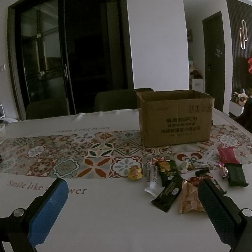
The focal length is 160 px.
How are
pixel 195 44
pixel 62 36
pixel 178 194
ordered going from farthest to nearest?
pixel 195 44 > pixel 62 36 > pixel 178 194

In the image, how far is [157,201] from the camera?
0.923ft

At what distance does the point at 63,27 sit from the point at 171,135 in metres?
1.737

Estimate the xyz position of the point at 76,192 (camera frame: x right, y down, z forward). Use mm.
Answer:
(-117, 153, 328)

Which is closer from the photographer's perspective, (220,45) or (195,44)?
(220,45)

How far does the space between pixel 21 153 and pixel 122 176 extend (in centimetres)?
43.8

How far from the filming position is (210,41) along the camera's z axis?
2.724m

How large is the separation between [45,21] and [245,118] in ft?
7.109

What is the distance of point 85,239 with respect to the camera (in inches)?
8.47

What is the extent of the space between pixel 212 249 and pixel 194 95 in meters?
0.520

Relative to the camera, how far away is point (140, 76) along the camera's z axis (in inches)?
60.45

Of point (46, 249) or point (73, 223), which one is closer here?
point (46, 249)

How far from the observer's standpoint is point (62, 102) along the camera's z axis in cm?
94.9

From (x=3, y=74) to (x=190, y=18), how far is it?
4.213 metres

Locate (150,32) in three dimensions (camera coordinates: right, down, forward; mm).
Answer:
(236, -937, 1354)

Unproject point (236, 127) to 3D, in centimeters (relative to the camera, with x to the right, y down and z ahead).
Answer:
(47.6, -0.3, 55.7)

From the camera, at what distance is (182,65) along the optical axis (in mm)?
1468

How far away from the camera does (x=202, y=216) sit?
9.10 inches

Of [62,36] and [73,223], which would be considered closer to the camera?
[73,223]

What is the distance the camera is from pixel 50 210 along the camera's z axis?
0.250 ft

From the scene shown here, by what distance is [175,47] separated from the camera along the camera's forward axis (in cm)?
140.1

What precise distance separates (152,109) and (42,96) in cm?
180.0

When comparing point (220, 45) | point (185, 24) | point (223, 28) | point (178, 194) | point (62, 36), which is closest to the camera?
point (178, 194)
